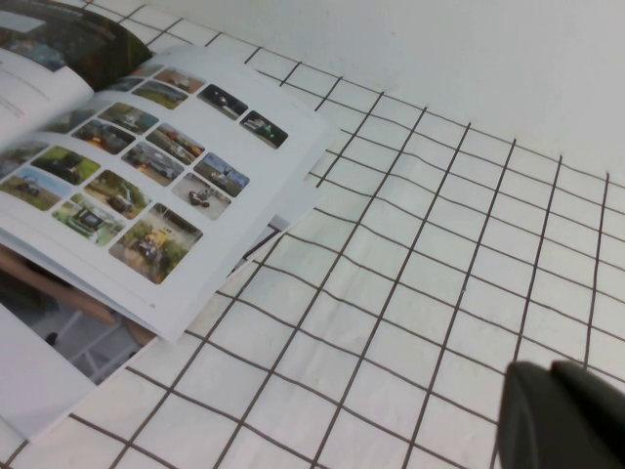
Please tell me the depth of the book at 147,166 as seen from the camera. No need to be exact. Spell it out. forty-five centimetres
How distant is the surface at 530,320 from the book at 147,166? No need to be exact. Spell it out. thirty-one centimetres
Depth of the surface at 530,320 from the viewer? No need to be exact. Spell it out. forty-five centimetres
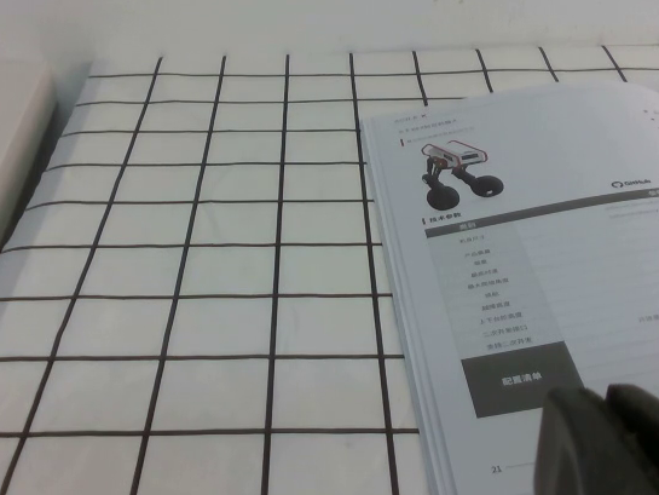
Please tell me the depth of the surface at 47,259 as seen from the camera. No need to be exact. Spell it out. thirty-eight centimetres
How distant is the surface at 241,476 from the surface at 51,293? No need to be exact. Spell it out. fifteen centimetres
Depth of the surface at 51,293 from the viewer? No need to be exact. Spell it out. thirty-six centimetres
